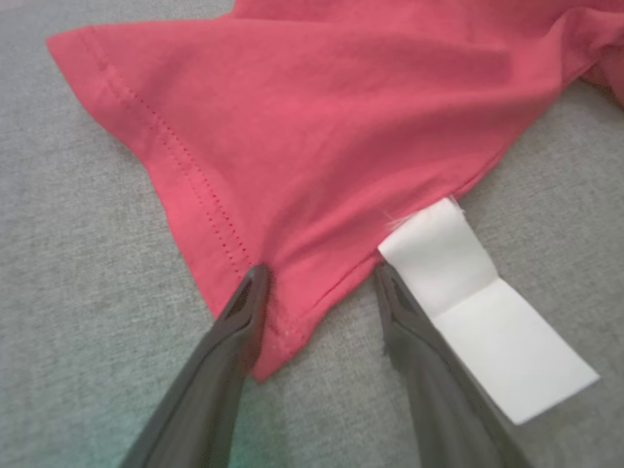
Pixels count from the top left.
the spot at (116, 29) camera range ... 11 centimeters
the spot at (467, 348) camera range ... 9 centimeters
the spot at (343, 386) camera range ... 8 centimeters
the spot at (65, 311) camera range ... 9 centimeters
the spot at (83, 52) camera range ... 11 centimeters
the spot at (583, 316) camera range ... 9 centimeters
